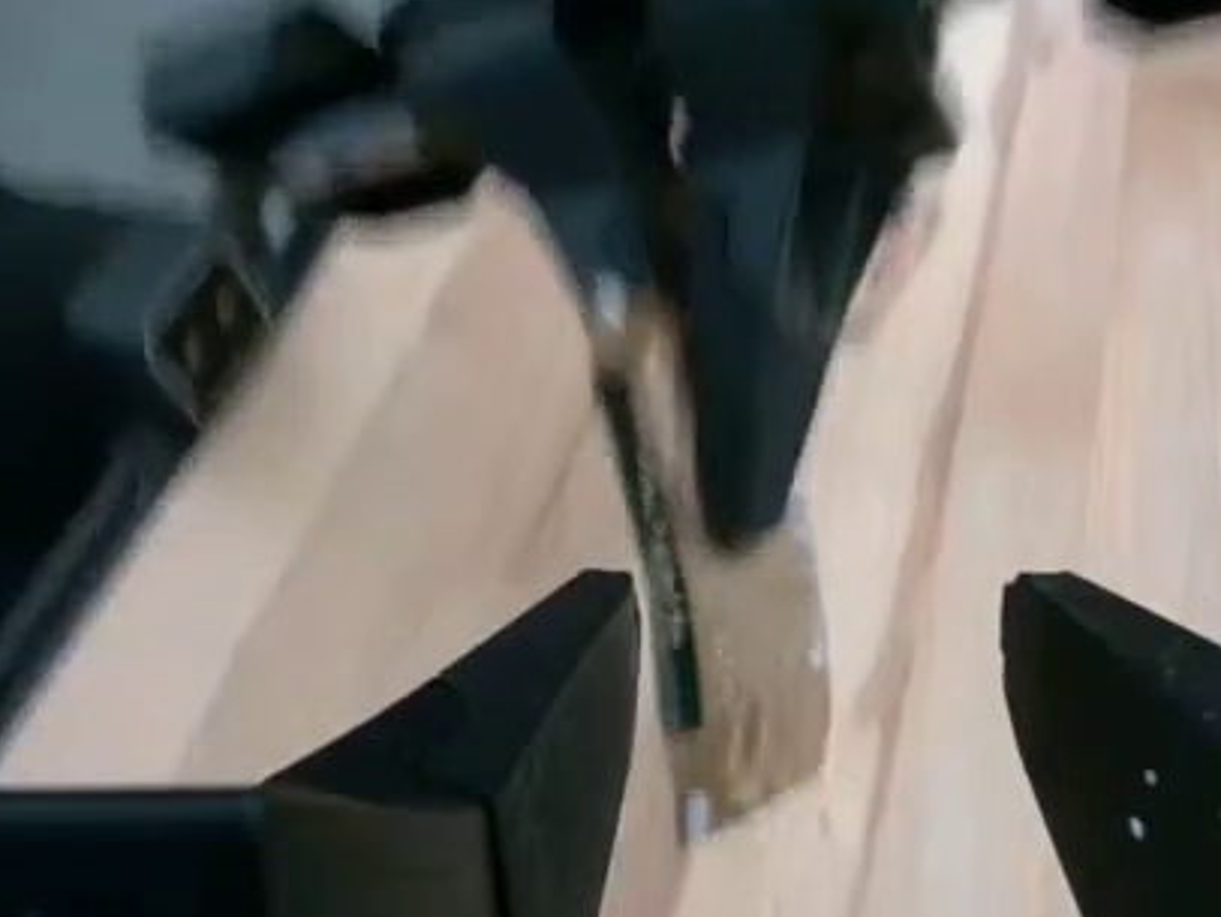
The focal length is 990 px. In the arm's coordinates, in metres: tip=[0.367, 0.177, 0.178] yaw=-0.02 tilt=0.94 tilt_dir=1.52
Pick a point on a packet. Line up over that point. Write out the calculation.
Packet: at (708, 644)
Spot straight below the gripper: (797, 685)
Offset right in the image ≈ -0.012 m
Offset up in the image ≈ 0.001 m
Image right, in the arm's axes = (cos(yaw), sin(yaw)) = (cos(-0.02), sin(-0.02)) = (1.000, -0.020)
Image up, in the arm's axes = (-sin(yaw), cos(yaw)) = (0.020, 1.000)
Move = offset right * image right + offset up * image up = -0.012 * (1.000, -0.020) + 0.001 * (0.020, 1.000) = (-0.012, 0.001) m
Goal = tip + move = (0.367, 0.177) + (-0.012, 0.001) = (0.355, 0.178) m
Distance to move = sqrt((-0.012)^2 + 0.001^2) = 0.012 m
Lined up before moving (within 0.02 m)? 0.012 < 0.02, so yes
